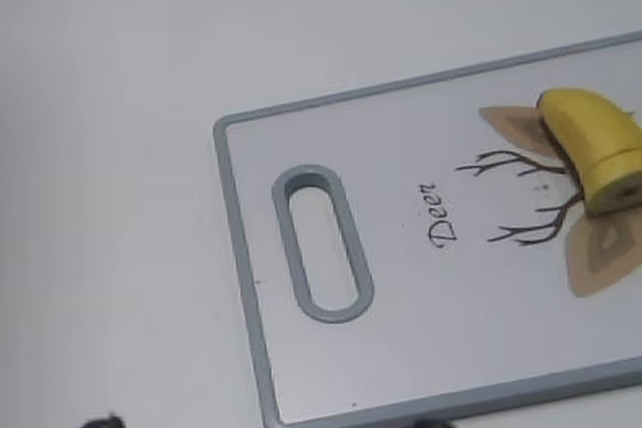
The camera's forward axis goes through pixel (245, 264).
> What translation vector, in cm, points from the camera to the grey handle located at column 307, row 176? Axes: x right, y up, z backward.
(3.5, 4.9, -44.9)
